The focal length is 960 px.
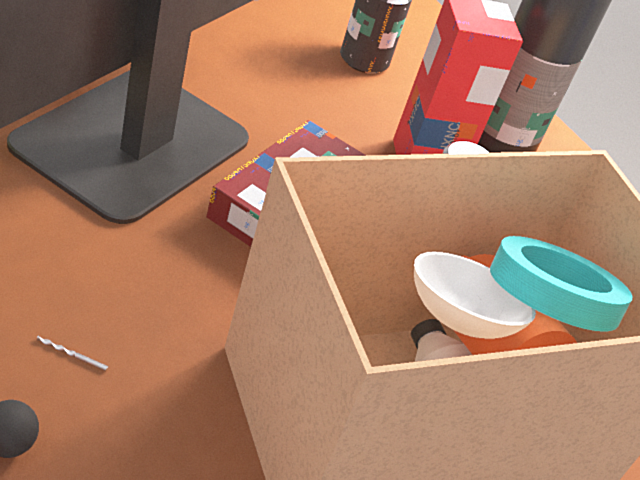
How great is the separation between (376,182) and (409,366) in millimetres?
204

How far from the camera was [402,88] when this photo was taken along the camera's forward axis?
1227mm

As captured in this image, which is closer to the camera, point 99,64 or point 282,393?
point 282,393

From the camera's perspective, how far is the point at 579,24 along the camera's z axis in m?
1.013

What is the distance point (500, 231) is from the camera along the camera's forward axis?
2.789 ft

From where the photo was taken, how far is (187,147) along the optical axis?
3.360ft

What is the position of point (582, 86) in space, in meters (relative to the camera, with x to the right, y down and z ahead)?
(0.711, -0.416, 2.604)

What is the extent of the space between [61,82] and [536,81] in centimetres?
51.4

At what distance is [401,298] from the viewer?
87.6 centimetres

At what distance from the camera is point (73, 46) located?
32.96 inches

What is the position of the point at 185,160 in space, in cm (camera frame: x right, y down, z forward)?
(-14.1, -8.3, 100.8)

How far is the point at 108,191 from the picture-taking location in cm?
94.6

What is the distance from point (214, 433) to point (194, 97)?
0.445m

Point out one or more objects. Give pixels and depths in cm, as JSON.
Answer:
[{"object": "monitor", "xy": [91, 121], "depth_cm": 101.7}]

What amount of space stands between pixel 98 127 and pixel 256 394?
0.385 meters

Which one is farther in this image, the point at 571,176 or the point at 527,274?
the point at 571,176

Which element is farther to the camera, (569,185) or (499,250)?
(569,185)

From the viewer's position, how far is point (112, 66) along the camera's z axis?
0.905 meters
